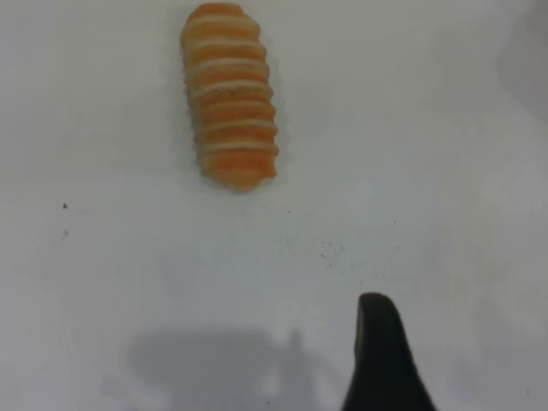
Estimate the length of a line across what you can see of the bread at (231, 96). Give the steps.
True span ≈ 5.8 cm
Edges: (187, 103), (271, 90)
Span in pixels = sqrt((271 - 187)^2 + (103 - 90)^2) = 85 px
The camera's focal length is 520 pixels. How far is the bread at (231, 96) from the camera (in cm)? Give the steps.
Depth = focal length * true span / span in pixels = 520 * 5.8 / 85 = 35.5 cm
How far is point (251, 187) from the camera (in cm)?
38.0
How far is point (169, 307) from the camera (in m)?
0.347
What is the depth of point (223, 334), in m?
0.346
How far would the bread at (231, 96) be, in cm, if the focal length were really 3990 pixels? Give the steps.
Depth = focal length * true span / span in pixels = 3990 * 5.8 / 85 = 272.3 cm
